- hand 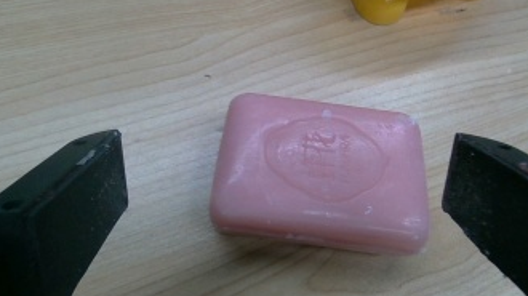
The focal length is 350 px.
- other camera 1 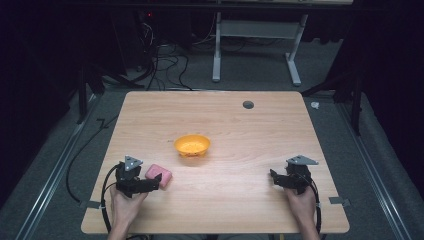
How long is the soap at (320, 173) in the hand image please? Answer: roughly 74 mm
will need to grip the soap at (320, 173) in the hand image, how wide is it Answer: roughly 51 mm
